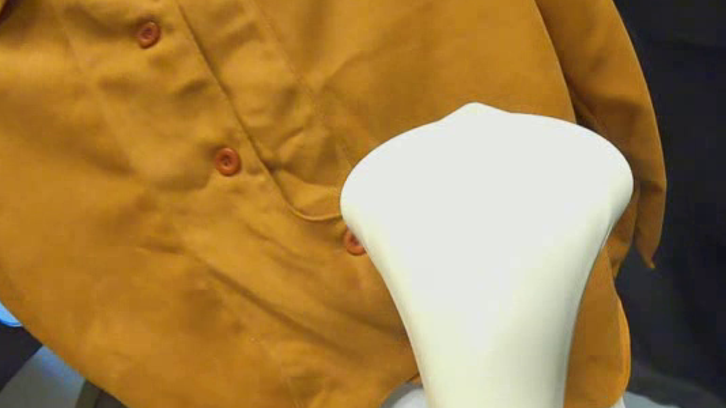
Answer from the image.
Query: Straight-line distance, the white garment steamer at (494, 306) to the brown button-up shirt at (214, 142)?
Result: About 17.2 cm
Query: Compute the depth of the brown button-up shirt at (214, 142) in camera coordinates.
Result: About 22.1 cm
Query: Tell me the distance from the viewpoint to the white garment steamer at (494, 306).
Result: About 11.5 cm
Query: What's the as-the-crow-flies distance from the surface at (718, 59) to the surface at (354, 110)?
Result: About 48.5 cm
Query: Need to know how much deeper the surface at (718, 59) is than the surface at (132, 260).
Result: About 15.8 cm
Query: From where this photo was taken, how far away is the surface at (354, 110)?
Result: About 21.8 cm
